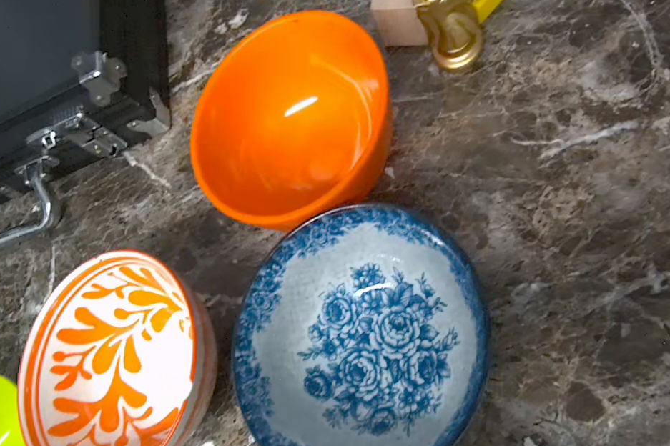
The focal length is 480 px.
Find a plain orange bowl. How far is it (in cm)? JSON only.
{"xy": [294, 113], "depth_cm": 28.2}
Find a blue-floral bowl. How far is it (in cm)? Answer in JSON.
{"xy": [361, 327], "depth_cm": 25.5}
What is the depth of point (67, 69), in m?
0.303
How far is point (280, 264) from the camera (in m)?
0.233
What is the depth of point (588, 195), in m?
0.243
